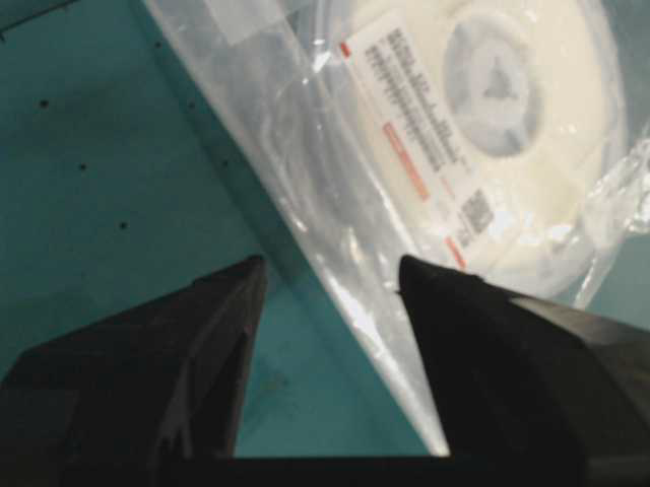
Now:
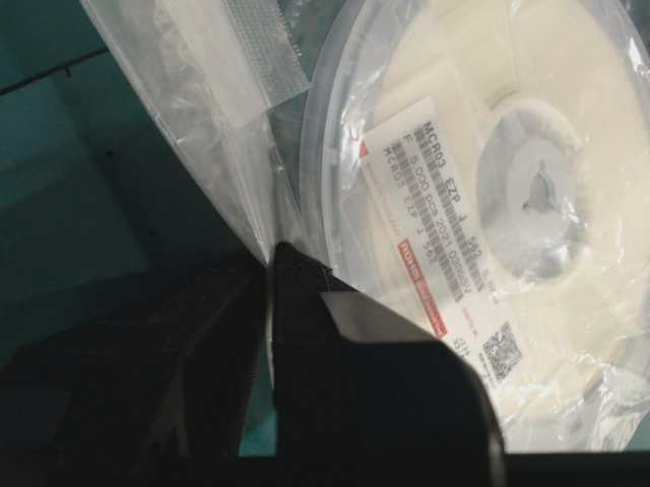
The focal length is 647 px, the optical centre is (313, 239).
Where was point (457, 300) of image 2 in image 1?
[436, 171]
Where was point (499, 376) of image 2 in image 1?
[476, 231]
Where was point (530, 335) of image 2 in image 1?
[498, 199]
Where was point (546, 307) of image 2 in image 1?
[510, 177]
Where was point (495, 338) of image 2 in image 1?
[470, 201]
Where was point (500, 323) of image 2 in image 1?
[473, 189]
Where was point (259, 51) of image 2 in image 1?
out of view
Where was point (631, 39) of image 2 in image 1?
out of view
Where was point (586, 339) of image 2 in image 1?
[547, 205]
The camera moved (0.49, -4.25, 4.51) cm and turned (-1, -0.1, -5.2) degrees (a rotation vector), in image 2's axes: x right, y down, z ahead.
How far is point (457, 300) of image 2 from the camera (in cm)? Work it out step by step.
Same point in image 1: (436, 171)
Lens distortion: small
With the camera's turn undone = (436, 171) rotated by (1, 0.1, 5.2) degrees = (444, 171)
Parallax in y = 171 − 300 = -129 px
Pixels from centre = 171 − 239 = -68 px
Depth = (focal length × move down − pixels from centre × move ahead) ÷ parallax = (647 × (-4.25) − (-68) × 4.51) ÷ (-129) = (-2749.75 − (-306.68)) ÷ (-129) = -2443.07 ÷ (-129) = 18.9 cm
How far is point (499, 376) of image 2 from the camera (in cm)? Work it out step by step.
Same point in image 1: (476, 231)
Lens distortion: small
With the camera's turn undone = (476, 231) rotated by (1, 0.1, 5.2) degrees = (478, 235)
Parallax in y = 235 − 376 = -141 px
Pixels from centre = 235 − 239 = -4 px
Depth = (focal length × move down − pixels from centre × move ahead) ÷ parallax = (647 × (-4.25) − (-4) × 4.51) ÷ (-141) = (-2749.75 − (-18.04)) ÷ (-141) = -2731.71 ÷ (-141) = 19.4 cm
